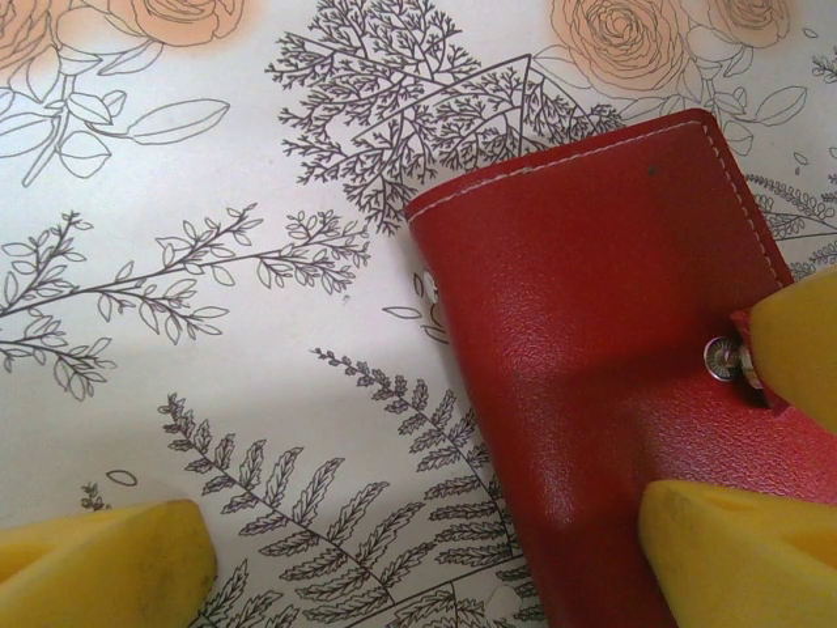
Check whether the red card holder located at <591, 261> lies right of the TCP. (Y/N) Y.
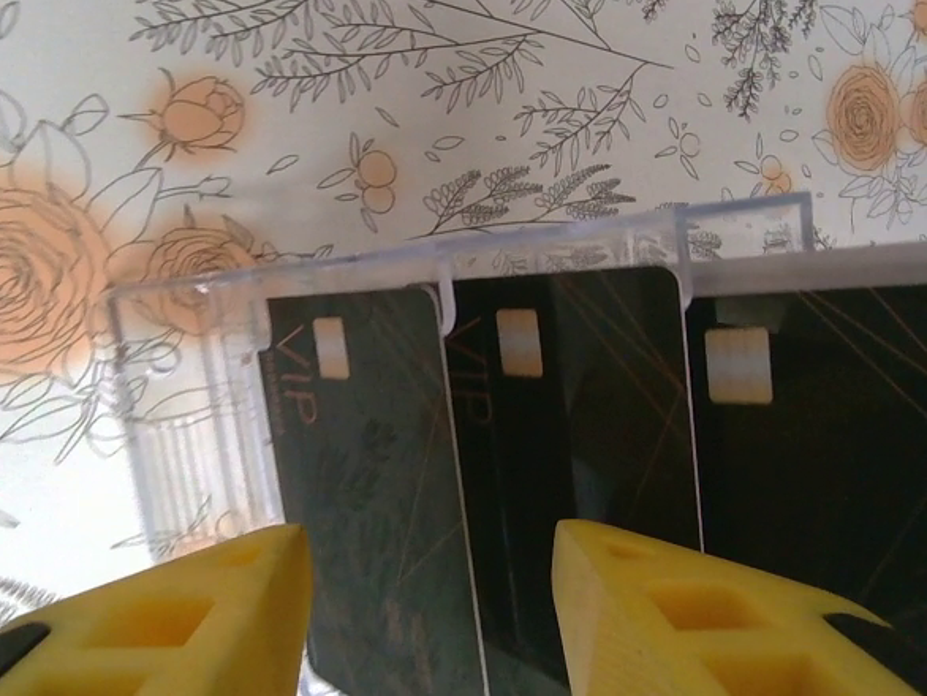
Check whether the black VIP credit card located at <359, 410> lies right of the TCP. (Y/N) N.
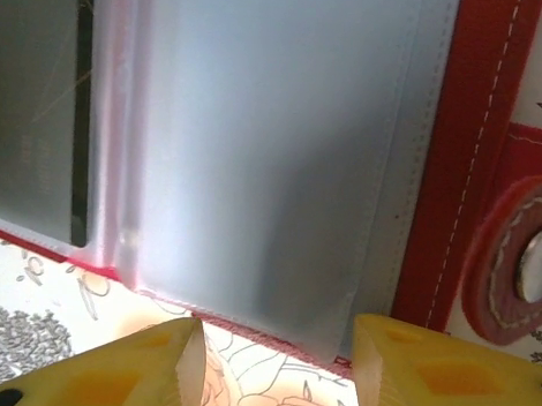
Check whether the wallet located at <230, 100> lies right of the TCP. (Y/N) N.
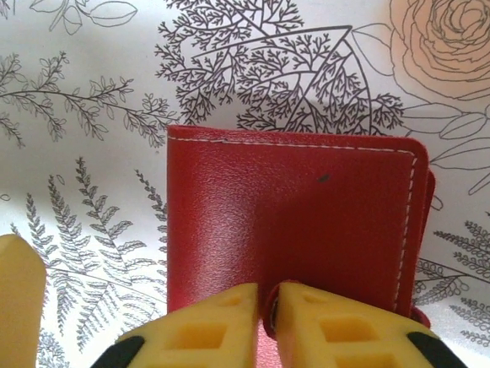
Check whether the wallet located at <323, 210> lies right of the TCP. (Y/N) Y.
